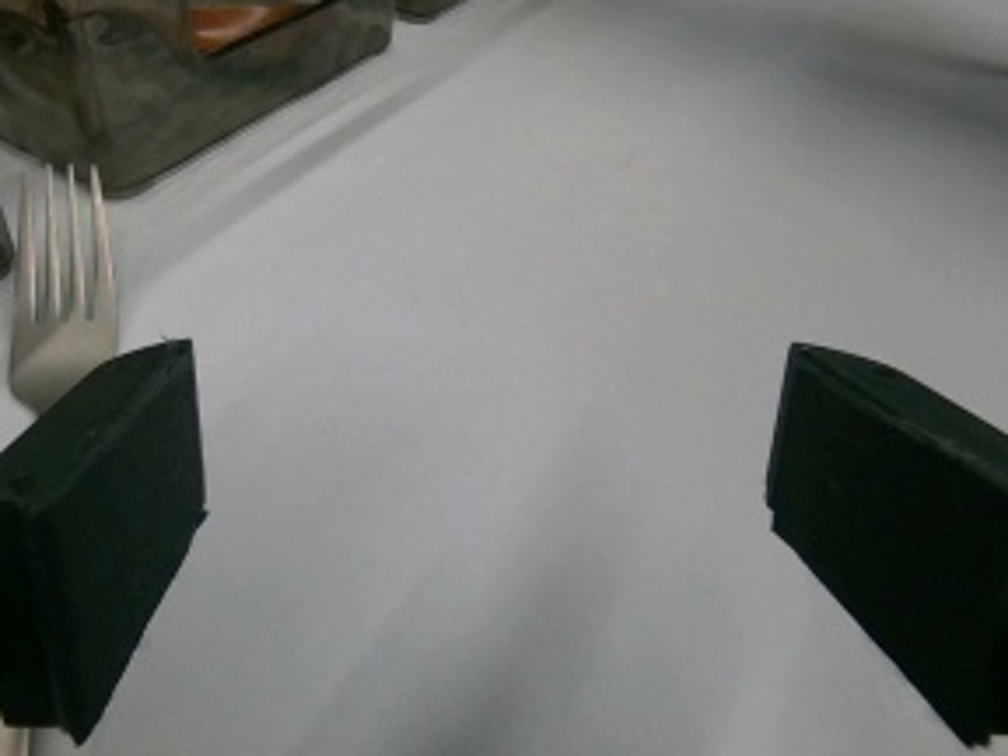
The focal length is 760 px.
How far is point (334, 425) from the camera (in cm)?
17.8
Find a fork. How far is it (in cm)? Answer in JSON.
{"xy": [61, 292], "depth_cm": 19.5}
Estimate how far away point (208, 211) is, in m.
0.230
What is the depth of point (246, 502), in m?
0.161
